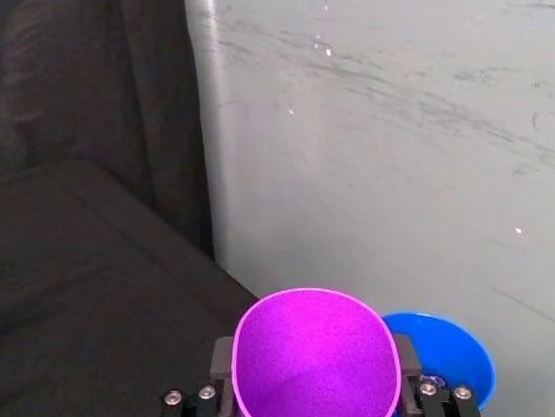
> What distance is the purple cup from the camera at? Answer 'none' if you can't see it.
175 millimetres
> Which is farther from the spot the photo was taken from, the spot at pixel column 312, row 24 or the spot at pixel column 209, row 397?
The spot at pixel column 312, row 24
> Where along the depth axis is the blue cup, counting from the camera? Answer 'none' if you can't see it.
248 millimetres
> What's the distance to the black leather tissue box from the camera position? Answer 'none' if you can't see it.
none
